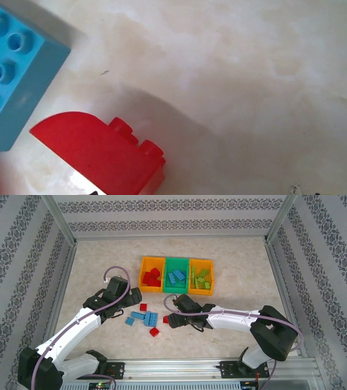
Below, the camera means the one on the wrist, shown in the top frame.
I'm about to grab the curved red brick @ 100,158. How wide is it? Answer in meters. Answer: 0.027
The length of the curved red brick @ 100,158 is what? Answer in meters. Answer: 0.051
